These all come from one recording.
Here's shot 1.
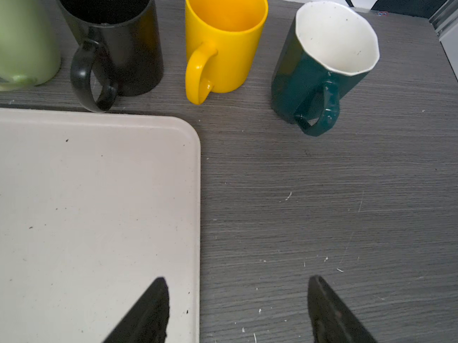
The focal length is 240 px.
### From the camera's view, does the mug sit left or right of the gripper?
Right

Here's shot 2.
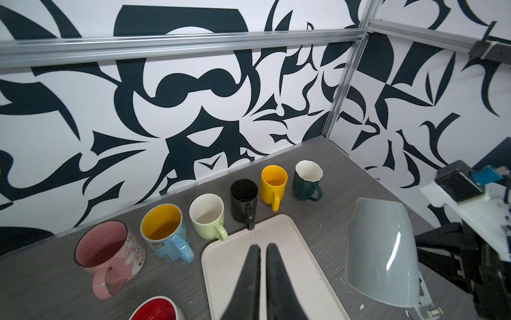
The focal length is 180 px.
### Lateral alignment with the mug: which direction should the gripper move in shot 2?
Right

